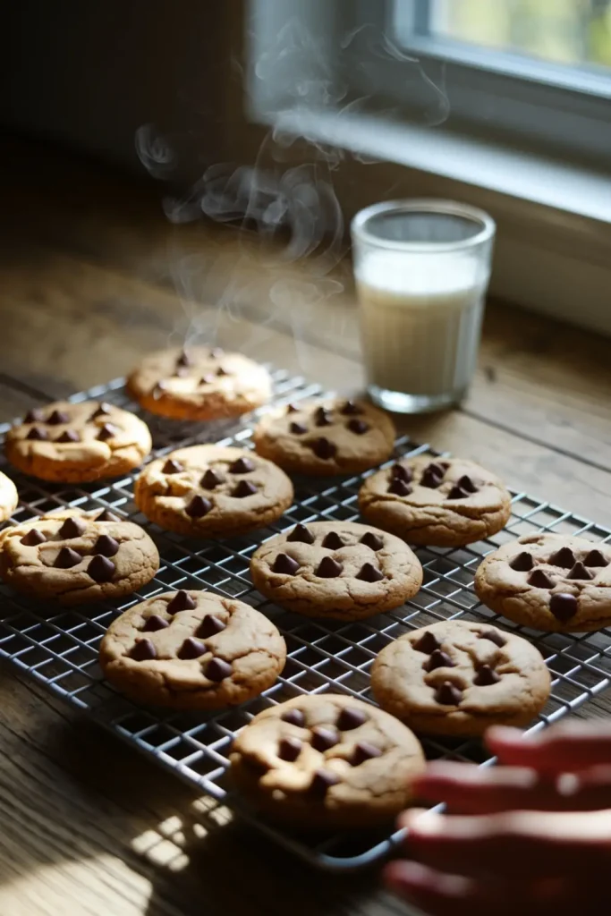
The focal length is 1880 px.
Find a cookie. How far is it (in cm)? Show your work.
Location: (327, 763)
Endpoints: (230, 758), (422, 768)
Size in pixels = √((422 − 230)² + (768 − 758)²) = 192 px
Actual size ≈ 7.6 cm
Distance from the camera = focal length × actual size / size in pixels = 1880 × 7.6 / 192 = 74.4 cm
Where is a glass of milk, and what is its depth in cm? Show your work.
Location: (421, 299)
Endpoints: (416, 412), (425, 199)
Size in pixels = √((425 − 416)² + (412 − 199)²) = 213 px
Actual size ≈ 11.4 cm
Distance from the camera = focal length × actual size / size in pixels = 1880 × 11.4 / 213 = 100.6 cm
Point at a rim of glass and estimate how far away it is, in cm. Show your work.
Location: (424, 207)
Endpoints: (352, 223), (496, 224)
Size in pixels = √((496 − 352)² + (224 − 223)²) = 144 px
Actual size ≈ 7.7 cm
Distance from the camera = focal length × actual size / size in pixels = 1880 × 7.7 / 144 = 100.5 cm
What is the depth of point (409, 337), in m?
1.005
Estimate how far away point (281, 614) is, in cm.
84.9
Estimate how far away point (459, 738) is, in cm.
77.9
